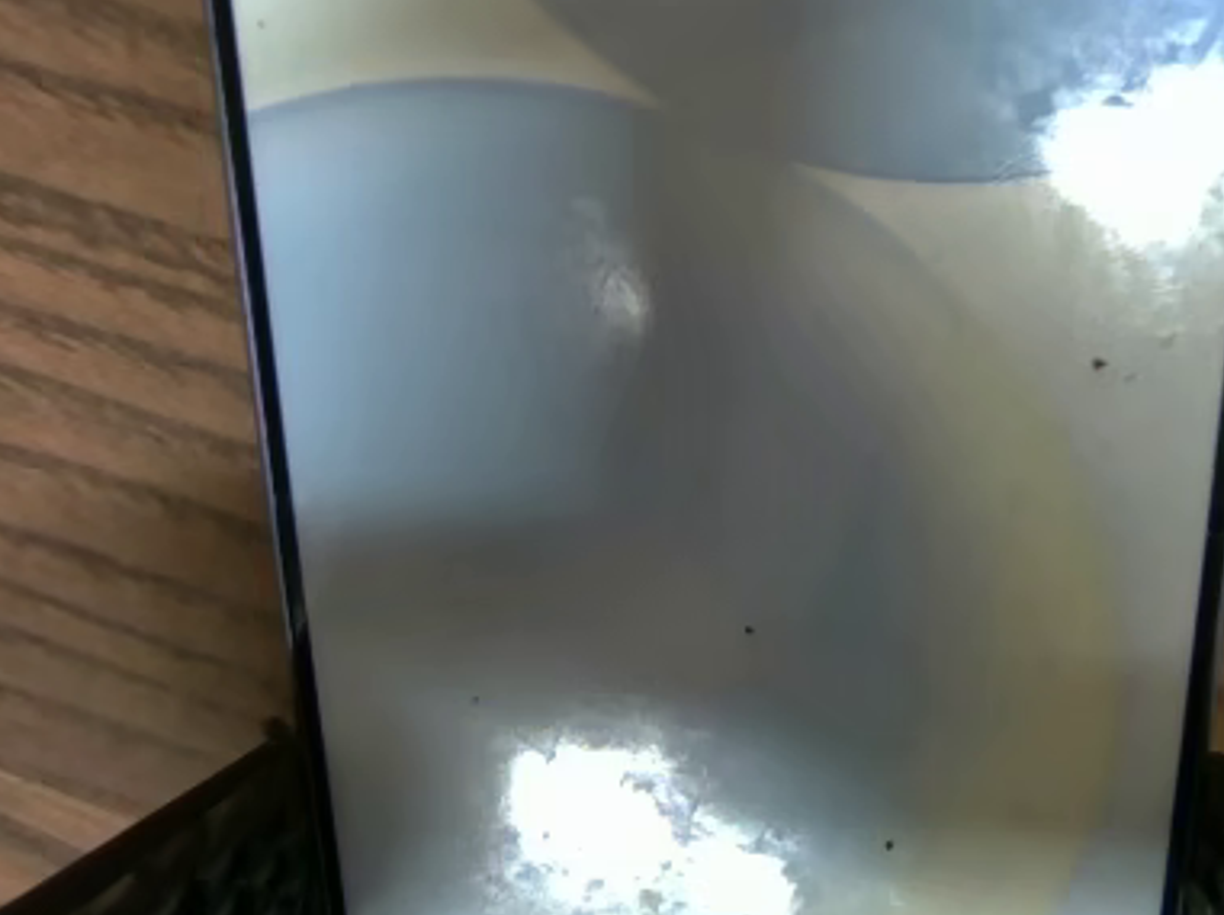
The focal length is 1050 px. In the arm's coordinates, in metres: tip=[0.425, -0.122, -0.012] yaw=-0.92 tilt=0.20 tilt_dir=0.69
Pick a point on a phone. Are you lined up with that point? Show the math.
Phone: at (750, 155)
Spot straight below the gripper: (753, 801)
Error right in the picture ≈ -0.001 m
Error up in the picture ≈ 0.058 m
Picture right, in the arm's axes = (cos(yaw), sin(yaw)) = (cos(-0.92), sin(-0.92)) = (0.606, -0.796)
Picture up, in the arm's axes = (-sin(yaw), cos(yaw)) = (0.796, 0.606)
Move = error right · picture right + error up · picture up = -0.001 · (0.606, -0.796) + 0.058 · (0.796, 0.606) = (0.046, 0.036) m
New position = tip + move = (0.425, -0.122) + (0.046, 0.036) = (0.471, -0.086) m
Length of the move = √(0.046² + 0.036²) = 0.058 m
Lined up (within 0.02 m)? 0.058 ≥ 0.02, so no
